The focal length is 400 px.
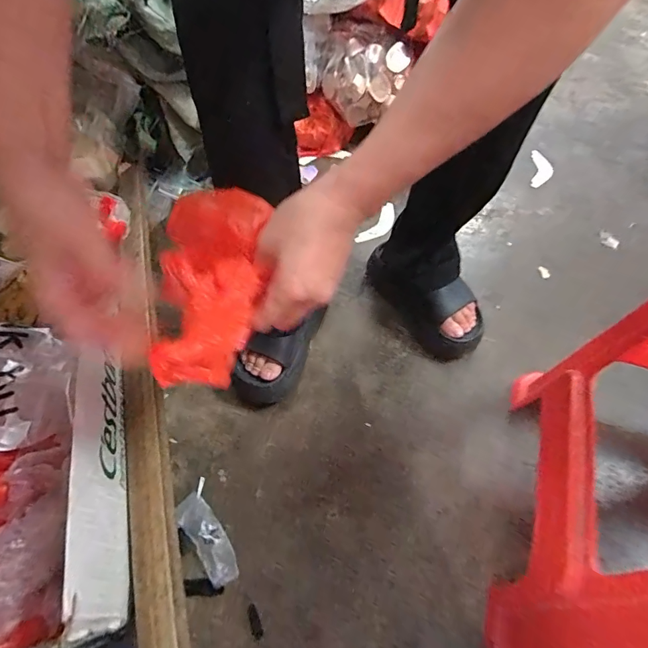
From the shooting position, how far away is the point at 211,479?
1.863 ft

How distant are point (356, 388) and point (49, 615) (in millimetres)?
451

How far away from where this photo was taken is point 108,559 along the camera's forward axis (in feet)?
1.21

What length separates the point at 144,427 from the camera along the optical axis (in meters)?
0.47

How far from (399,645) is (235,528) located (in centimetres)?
23.8

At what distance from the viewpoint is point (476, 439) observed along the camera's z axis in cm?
60.4

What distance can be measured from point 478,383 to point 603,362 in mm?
229

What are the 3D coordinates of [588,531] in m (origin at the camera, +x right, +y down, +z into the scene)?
(0.243, 0.190, 0.369)

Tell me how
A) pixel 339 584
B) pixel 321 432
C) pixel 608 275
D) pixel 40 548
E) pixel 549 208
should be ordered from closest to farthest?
pixel 40 548 → pixel 339 584 → pixel 321 432 → pixel 608 275 → pixel 549 208

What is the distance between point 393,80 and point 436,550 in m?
0.86

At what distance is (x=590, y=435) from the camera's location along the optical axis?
0.41 meters

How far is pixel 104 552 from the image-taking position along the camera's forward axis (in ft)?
1.19

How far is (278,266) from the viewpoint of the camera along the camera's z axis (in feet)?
0.92

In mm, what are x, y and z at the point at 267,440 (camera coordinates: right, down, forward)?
(-85, 175, 600)

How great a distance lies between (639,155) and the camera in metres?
0.95

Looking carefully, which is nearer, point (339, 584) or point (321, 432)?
point (339, 584)

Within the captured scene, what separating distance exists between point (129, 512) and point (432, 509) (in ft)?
1.22

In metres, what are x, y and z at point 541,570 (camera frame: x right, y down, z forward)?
(0.212, 0.240, 0.392)

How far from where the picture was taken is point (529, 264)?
78.4cm

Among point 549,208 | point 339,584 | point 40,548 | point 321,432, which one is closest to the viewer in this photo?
point 40,548

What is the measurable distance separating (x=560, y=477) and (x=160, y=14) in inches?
33.32

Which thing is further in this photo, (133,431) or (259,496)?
(259,496)

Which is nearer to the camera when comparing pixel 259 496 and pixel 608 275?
pixel 259 496
